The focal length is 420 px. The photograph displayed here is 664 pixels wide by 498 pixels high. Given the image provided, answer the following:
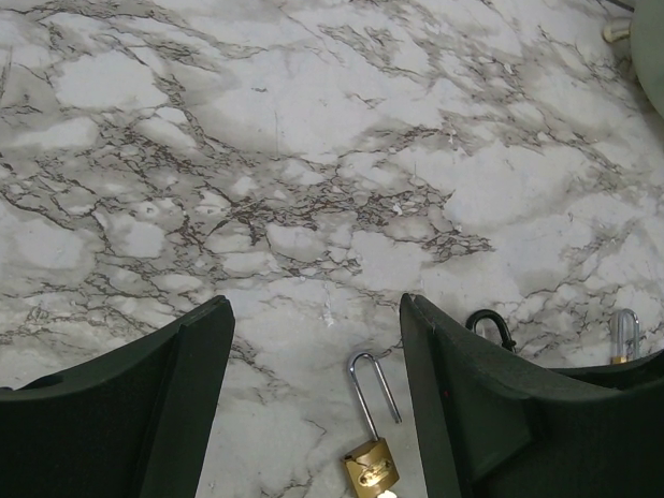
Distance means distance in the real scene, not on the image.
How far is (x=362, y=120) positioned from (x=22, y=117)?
0.212 metres

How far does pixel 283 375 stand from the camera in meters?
0.249

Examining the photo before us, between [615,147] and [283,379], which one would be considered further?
[615,147]

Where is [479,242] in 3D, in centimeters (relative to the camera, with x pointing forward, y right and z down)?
(33.1, 11.7, -0.6)

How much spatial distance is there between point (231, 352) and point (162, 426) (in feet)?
0.510

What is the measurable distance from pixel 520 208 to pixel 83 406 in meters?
0.361

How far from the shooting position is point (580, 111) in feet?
1.390

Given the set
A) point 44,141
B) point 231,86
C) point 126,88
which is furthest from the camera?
point 231,86

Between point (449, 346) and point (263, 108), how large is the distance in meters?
0.236

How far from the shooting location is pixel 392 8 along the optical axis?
355mm

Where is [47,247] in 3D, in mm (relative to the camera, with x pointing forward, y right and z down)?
(219, -148, -1)

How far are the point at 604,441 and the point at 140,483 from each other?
0.078 metres

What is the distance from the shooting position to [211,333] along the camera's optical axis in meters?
0.124

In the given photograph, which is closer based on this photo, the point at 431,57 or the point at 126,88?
the point at 126,88

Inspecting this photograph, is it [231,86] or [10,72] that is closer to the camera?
[10,72]

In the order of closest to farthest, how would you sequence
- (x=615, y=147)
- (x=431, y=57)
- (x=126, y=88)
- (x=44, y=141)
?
(x=44, y=141) < (x=126, y=88) < (x=431, y=57) < (x=615, y=147)

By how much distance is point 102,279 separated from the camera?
225 mm

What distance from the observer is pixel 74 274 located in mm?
220

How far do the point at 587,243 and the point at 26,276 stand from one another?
424 millimetres

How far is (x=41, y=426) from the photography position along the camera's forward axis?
53mm

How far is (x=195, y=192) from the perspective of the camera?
0.836 ft

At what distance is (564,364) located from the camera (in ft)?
1.104

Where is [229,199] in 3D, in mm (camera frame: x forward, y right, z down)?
(262, -64, -31)
